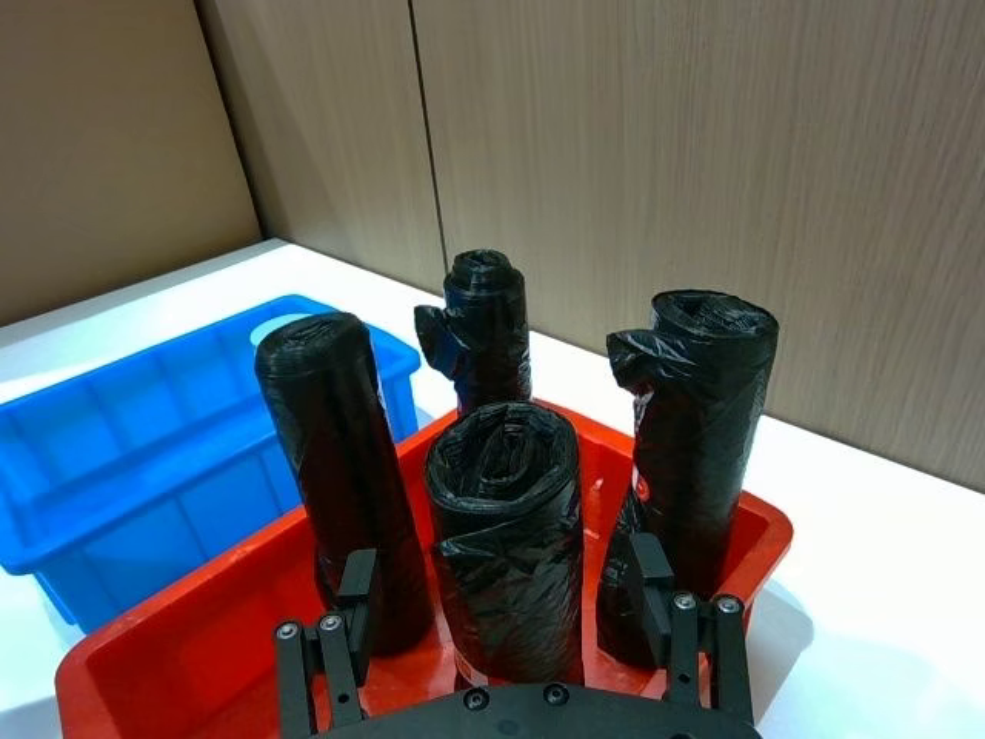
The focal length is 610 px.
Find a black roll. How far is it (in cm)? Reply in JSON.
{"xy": [316, 365], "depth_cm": 21.5}
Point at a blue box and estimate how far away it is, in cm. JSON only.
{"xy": [142, 462], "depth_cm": 43.7}
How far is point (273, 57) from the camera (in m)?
0.688
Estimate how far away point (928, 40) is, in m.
0.285
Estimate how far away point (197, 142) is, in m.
0.793
